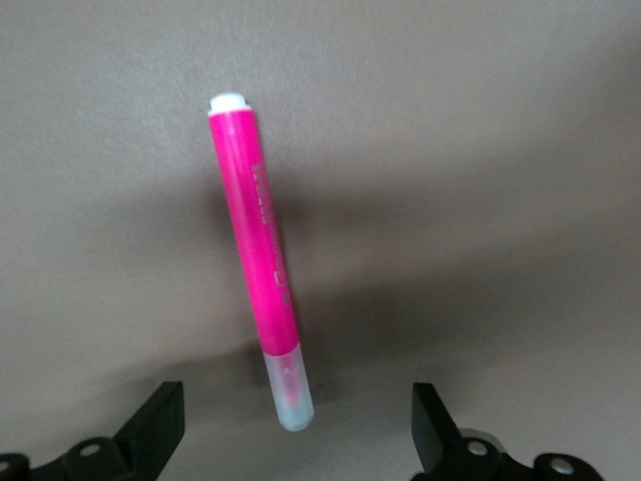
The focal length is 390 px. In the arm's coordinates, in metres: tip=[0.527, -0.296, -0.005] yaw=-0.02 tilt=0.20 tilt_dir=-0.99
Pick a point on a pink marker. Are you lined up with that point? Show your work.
Pink marker: at (232, 120)
Going straight down, the gripper lands at: (299, 391)
Error right in the image ≈ -0.018 m
Error up in the image ≈ 0.109 m
Image right, in the arm's axes = (cos(yaw), sin(yaw)) = (cos(-0.02), sin(-0.02)) = (1.000, -0.020)
Image up, in the arm's axes = (-sin(yaw), cos(yaw)) = (0.020, 1.000)
Move = error right * image right + error up * image up = -0.018 * (1.000, -0.020) + 0.109 * (0.020, 1.000) = (-0.016, 0.109) m
Target = tip + move = (0.527, -0.296) + (-0.016, 0.109) = (0.511, -0.187) m
Distance to move = sqrt((-0.016)^2 + 0.109^2) = 0.110 m
Lined up (within 0.02 m)? 0.110 >= 0.02, so no
